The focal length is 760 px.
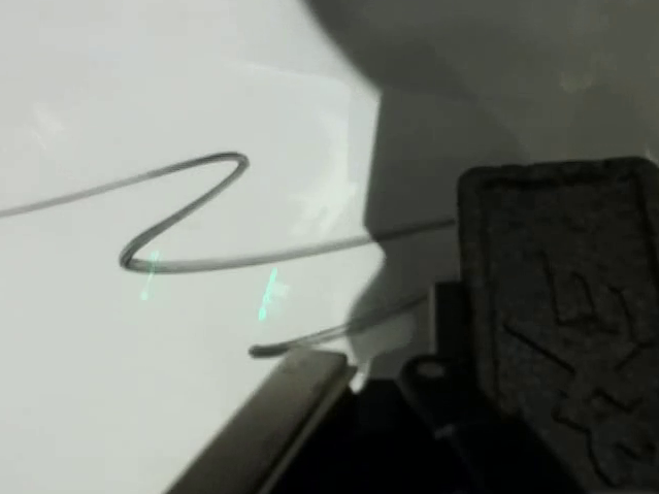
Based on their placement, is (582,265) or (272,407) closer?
(272,407)

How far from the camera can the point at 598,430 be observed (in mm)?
138

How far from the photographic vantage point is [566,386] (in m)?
0.143

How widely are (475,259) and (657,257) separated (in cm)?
3.9

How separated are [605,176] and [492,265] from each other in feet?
0.120

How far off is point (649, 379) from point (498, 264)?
3.9 centimetres

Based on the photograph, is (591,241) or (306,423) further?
(591,241)

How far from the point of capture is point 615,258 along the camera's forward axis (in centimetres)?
15.6

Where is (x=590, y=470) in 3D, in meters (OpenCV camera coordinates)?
(0.048, 0.042, 0.136)

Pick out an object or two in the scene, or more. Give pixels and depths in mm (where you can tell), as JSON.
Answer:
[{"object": "duster", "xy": [570, 230], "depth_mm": 162}, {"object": "zigzag", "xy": [190, 211]}]

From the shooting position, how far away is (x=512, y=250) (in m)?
0.161

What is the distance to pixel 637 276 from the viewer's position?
0.153 metres

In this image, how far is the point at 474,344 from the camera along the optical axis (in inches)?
5.59

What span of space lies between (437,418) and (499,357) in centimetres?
4.6

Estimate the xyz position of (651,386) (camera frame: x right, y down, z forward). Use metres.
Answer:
(0.063, 0.027, 0.140)

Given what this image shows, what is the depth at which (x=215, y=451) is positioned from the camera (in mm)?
106

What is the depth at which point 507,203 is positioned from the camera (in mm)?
168
